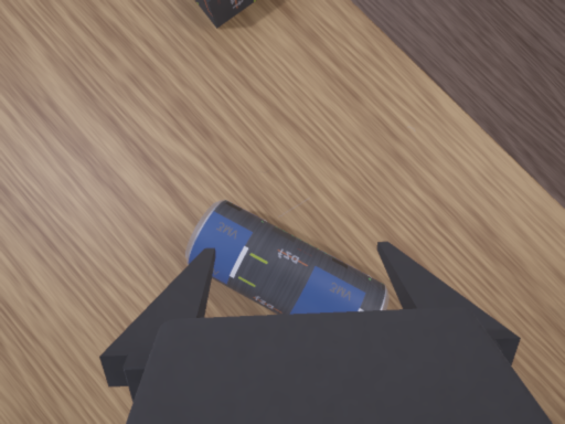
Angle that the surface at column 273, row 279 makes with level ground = 12 degrees
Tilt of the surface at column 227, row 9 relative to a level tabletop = 90 degrees
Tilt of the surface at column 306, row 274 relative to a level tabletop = 17 degrees
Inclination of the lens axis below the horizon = 84 degrees
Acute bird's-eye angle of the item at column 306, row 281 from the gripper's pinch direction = 30 degrees
